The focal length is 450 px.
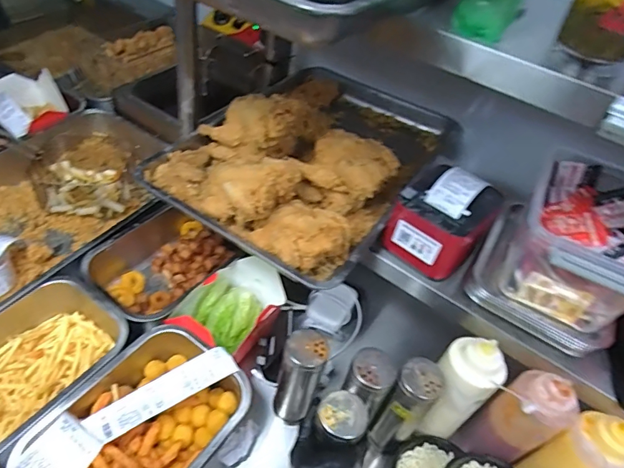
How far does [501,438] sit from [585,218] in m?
0.35

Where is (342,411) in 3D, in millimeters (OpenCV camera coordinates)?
(37, 226, 575)

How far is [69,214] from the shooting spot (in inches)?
39.19

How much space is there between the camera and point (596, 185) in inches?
29.16

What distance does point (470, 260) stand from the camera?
2.499 ft

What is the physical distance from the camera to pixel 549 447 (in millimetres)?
682

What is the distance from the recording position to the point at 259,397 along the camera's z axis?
0.82 m

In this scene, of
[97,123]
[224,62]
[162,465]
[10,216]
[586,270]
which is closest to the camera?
[586,270]

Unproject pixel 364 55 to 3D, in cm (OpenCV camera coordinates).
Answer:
(11.7, -40.9, 103.8)

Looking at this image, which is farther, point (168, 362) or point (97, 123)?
point (97, 123)

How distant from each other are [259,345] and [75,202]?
22.93 inches

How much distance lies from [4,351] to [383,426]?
2.134 ft

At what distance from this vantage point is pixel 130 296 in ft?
2.85

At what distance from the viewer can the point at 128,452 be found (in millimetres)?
633

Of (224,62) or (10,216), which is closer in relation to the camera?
(10,216)

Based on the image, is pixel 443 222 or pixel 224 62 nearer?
pixel 443 222

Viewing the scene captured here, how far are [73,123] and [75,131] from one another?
0.04 meters

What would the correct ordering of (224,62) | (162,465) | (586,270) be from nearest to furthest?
(586,270), (162,465), (224,62)

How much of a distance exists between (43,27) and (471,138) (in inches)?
65.18

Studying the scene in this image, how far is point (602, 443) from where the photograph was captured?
0.59 m

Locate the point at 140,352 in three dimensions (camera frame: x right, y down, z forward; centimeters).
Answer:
(-28.4, 19.7, 72.1)

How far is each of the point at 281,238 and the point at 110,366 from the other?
338mm

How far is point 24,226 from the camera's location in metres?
0.97
